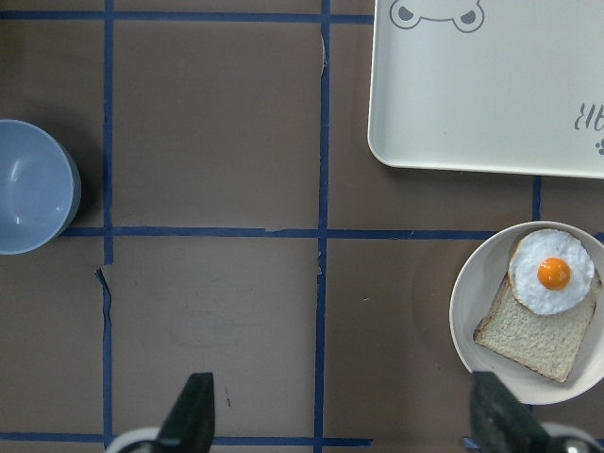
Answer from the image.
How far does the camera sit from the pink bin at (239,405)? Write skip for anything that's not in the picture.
skip
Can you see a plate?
yes
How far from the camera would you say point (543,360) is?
It's about 47.7 centimeters away.
